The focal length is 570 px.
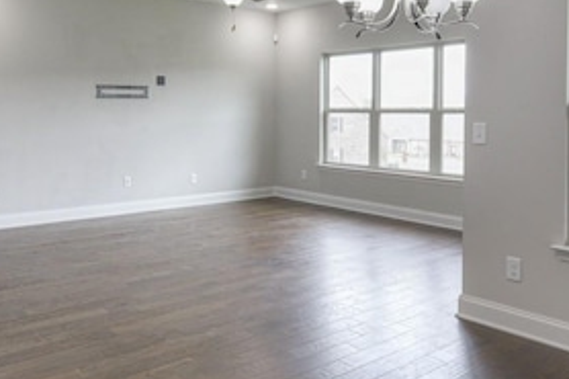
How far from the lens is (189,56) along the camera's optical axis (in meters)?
7.76

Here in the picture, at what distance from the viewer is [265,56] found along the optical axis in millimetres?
8619

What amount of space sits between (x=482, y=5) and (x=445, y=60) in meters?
3.39

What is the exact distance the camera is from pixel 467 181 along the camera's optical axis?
3.67m

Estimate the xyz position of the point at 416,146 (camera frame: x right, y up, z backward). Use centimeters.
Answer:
(166, 58, -716)

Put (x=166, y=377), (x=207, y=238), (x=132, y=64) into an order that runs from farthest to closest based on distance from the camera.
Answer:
(x=132, y=64)
(x=207, y=238)
(x=166, y=377)

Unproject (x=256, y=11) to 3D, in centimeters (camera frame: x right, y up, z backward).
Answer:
(-42, 273, -836)

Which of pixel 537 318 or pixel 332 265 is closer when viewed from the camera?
pixel 537 318

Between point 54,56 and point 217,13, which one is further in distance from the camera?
point 217,13

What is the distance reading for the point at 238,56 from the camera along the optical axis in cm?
828

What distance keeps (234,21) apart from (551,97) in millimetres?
5750

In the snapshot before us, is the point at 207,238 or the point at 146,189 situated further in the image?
the point at 146,189

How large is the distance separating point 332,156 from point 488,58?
15.9 ft

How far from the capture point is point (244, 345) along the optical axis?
11.1ft

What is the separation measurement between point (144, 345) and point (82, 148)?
4163 millimetres

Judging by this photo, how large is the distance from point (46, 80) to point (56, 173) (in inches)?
43.0

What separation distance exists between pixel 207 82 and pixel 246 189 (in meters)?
1.74

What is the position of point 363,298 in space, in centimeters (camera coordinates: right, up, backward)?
(56, -75, -423)

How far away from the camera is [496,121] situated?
349 centimetres

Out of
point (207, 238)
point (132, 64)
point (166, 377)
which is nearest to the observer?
point (166, 377)

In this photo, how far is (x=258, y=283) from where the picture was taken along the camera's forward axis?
14.9 ft

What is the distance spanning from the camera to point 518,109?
11.1 feet

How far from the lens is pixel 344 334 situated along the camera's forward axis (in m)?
3.56
